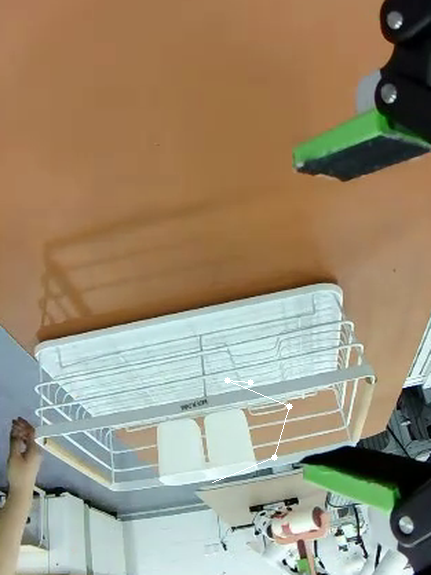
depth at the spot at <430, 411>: 225.7 centimetres
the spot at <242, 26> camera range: 34.7 centimetres
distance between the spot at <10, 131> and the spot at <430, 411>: 235.7 centimetres
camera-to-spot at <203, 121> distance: 42.0 centimetres
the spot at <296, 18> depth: 34.4 centimetres
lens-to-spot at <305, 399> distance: 96.9 centimetres
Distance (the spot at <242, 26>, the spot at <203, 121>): 9.7 centimetres
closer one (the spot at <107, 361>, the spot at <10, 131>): the spot at <10, 131>
